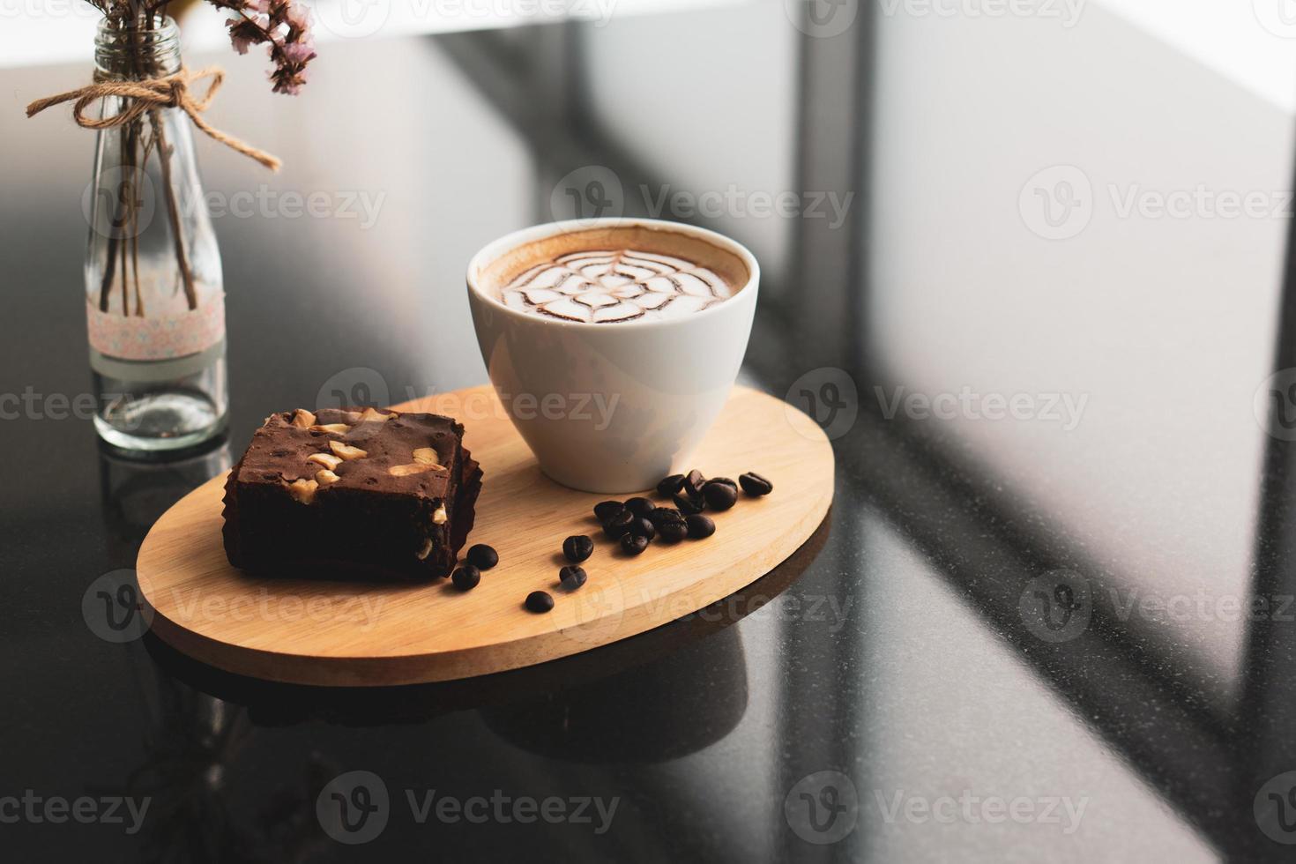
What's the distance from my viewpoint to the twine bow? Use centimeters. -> 76.7
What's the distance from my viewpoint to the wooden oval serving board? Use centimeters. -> 74.2
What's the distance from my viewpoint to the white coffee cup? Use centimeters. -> 74.6
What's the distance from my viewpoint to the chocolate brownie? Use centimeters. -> 70.9
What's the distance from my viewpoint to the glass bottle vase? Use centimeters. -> 80.3
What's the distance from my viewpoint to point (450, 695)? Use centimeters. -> 69.4
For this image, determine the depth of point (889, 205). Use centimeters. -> 102.9
